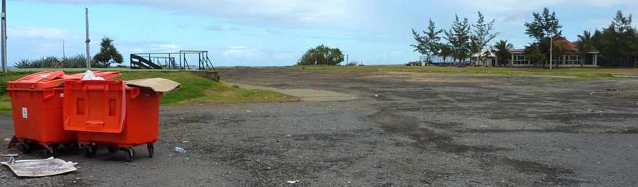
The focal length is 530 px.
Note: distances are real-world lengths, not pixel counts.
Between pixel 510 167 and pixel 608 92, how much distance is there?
20919 mm

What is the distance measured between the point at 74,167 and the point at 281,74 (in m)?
45.7

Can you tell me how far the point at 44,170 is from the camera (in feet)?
21.1

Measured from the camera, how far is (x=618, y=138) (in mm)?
10019

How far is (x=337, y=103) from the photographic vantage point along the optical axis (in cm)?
1831

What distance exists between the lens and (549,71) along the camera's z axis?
62.4 meters

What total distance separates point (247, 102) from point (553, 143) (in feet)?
36.4

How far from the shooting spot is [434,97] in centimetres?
2160

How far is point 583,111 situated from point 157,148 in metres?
12.3

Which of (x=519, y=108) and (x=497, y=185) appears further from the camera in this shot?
(x=519, y=108)

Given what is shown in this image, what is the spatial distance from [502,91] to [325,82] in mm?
13788

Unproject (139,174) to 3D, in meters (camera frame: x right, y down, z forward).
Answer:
(-2.22, 1.00, 6.56)

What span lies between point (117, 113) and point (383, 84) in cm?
2691

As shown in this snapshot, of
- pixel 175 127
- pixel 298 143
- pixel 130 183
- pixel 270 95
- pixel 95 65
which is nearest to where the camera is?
pixel 130 183

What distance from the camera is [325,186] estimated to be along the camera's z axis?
605 cm

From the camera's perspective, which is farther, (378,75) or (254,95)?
(378,75)

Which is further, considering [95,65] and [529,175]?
[95,65]

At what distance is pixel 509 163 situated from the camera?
297 inches

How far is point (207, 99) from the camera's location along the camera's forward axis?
19.1 metres

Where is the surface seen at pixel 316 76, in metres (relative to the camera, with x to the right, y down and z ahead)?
(-0.18, -1.48, 46.25)

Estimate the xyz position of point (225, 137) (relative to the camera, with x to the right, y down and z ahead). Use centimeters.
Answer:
(-173, 82, 983)

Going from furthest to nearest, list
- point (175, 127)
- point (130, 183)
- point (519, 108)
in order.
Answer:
point (519, 108) → point (175, 127) → point (130, 183)

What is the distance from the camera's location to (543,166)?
7.31 metres
